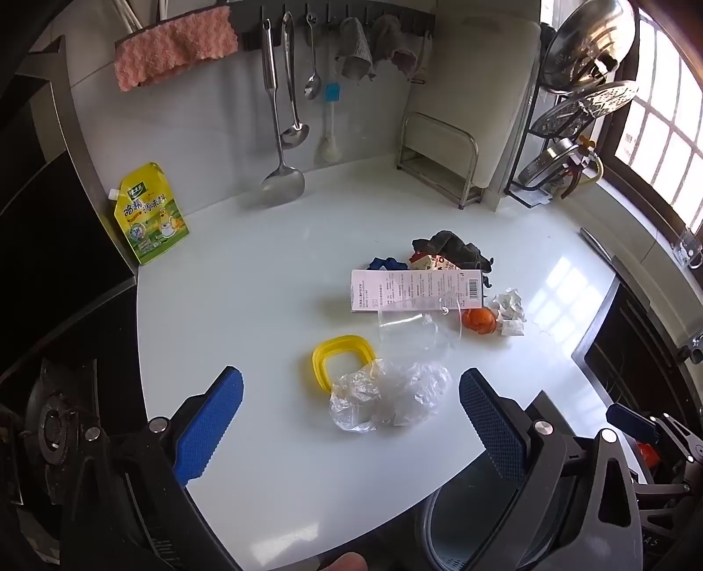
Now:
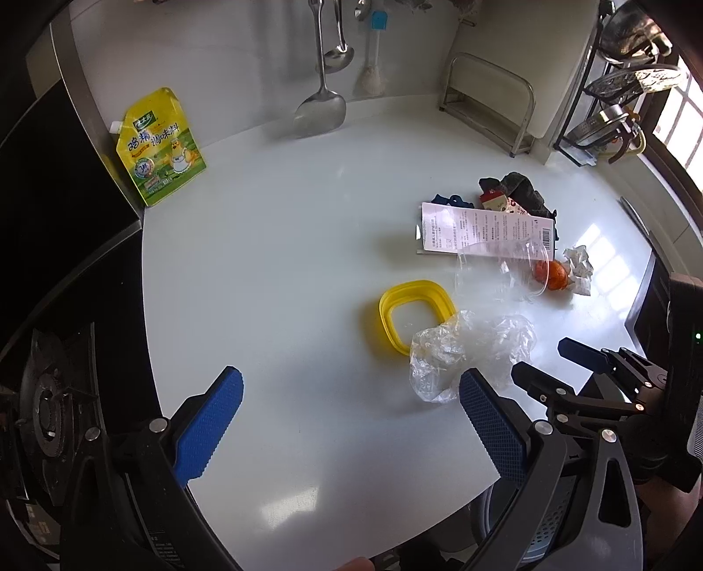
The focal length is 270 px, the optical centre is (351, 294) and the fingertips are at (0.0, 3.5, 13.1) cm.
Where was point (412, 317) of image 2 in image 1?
[343, 365]
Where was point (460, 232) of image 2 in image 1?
[386, 292]
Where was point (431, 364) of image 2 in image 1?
[350, 402]
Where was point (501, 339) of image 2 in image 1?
[411, 381]
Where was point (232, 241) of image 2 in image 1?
[206, 299]
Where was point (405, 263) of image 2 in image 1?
[341, 320]
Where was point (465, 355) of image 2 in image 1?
[380, 395]
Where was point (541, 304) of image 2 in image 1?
[469, 348]
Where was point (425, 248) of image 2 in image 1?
[353, 308]
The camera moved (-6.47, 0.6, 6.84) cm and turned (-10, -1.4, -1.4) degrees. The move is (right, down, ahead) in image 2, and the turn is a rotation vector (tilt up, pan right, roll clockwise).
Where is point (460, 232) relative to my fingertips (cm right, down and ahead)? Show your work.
Same point in image 1: (386, 292)
Lens distortion: too large to triangulate
Depth ≈ 27.3 cm
Right of the camera ≈ 11.9 cm
Down from the camera ≈ -6.8 cm
From the fingertips = (right, down, depth) − fingertips = (11.9, -6.8, 27.3) − (0.0, 3.5, 13.1) = (11.9, -10.3, 14.2) cm
Would the fingertips close on that exact spot? no
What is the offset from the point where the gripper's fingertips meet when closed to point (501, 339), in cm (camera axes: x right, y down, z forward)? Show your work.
Same point in image 1: (411, 381)
Lens distortion: too large to triangulate
Depth ≈ 21.3 cm
Right of the camera ≈ 13.4 cm
Down from the camera ≈ 4.1 cm
From the fingertips = (right, down, depth) − fingertips = (13.4, 4.1, 21.3) − (0.0, 3.5, 13.1) = (13.4, 0.6, 8.2) cm
Would the fingertips close on that exact spot? no
